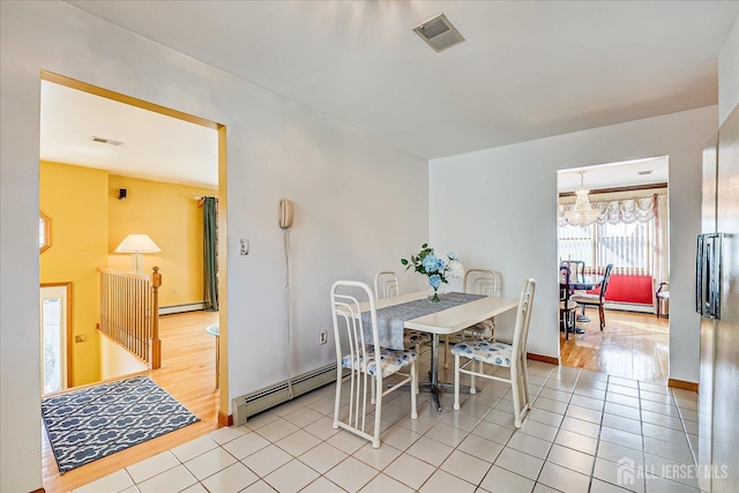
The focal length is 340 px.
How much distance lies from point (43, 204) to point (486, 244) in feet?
18.9

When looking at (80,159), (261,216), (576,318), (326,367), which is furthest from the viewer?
(576,318)

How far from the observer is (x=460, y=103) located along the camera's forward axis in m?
2.87

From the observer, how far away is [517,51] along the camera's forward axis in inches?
82.2

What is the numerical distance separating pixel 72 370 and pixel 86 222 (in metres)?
2.10

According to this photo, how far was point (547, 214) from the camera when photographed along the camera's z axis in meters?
3.71

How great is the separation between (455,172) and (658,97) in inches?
83.5

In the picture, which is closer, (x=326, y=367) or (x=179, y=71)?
(x=179, y=71)

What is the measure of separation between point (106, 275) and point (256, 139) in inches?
151

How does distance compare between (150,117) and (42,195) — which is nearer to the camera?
(150,117)

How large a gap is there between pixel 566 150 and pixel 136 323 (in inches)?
206

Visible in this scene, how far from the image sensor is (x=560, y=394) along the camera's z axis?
9.43 feet

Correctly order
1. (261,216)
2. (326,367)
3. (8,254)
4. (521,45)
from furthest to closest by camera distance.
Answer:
1. (326,367)
2. (261,216)
3. (521,45)
4. (8,254)

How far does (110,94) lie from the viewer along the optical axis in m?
1.90

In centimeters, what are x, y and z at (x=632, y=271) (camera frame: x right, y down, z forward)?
(510, 49, 652)

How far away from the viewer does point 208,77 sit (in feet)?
7.48

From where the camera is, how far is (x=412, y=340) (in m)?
2.95

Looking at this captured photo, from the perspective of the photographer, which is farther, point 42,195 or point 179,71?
point 42,195

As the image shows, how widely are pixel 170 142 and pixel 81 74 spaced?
87.6 inches

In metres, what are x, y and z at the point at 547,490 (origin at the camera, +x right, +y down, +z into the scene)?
(0.91, 1.24, 1.71)

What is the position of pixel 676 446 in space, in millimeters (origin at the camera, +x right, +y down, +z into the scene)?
(1908, 1243, 2090)

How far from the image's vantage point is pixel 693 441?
213cm

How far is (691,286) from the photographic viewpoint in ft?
9.78
